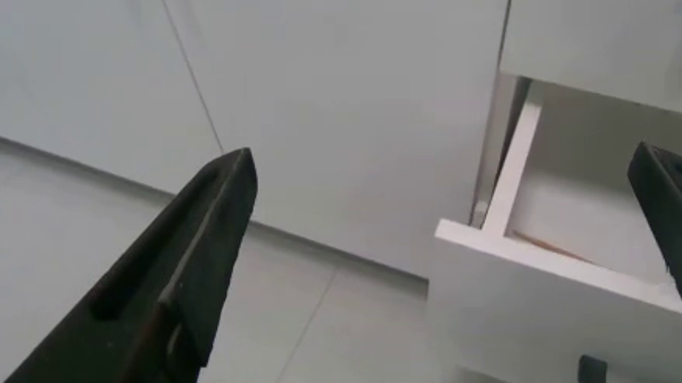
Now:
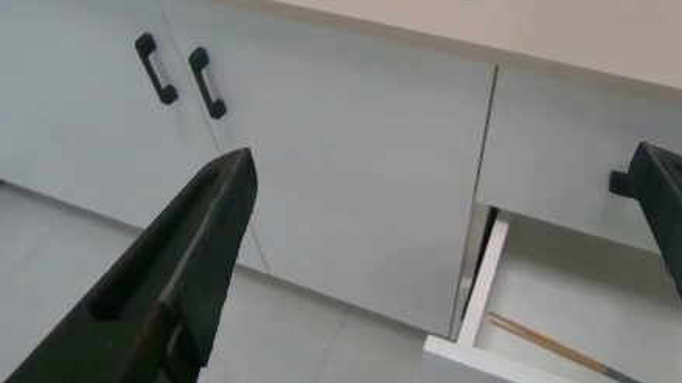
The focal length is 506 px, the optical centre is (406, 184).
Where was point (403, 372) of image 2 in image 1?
[404, 335]
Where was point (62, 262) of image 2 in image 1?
[15, 213]
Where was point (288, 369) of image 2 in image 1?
[267, 331]
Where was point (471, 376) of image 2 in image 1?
[499, 268]
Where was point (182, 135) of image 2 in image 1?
[130, 12]
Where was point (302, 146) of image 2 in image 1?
[273, 2]
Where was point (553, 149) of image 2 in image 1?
out of view
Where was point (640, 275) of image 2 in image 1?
out of view
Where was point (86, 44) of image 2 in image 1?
out of view
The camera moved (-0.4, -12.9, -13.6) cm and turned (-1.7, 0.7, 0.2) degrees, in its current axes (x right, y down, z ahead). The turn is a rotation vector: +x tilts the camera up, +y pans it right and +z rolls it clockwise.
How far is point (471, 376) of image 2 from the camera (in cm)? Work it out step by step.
Same point in image 1: (499, 268)
Lens distortion: small
With the camera's turn undone = (499, 268) rotated by (1.7, -0.7, -0.2) degrees = (492, 252)
Shift in y = 252 - 376 = -124 px
Pixels from centre = 252 - 184 = 68 px
Depth = (focal length × move down - pixels from centre × move ahead) / shift = (506 × (-12.9) - 68 × (-13.6)) / (-124) = (-6527.4 - (-924.8)) / (-124) = -5602.6 / (-124) = 45.2 cm
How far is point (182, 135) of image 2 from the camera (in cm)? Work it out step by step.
Same point in image 1: (130, 12)
Lens distortion: small
With the camera's turn undone = (130, 12) rotated by (1.7, -0.7, -0.2) degrees = (118, -5)
Shift in y = -5 - 135 = -140 px
Pixels from centre = -5 - 184 = -189 px
Depth = (focal length × move down - pixels from centre × move ahead) / shift = (506 × (-12.9) - (-189) × (-13.6)) / (-140) = (-6527.4 - 2570.4) / (-140) = -9097.8 / (-140) = 65.0 cm
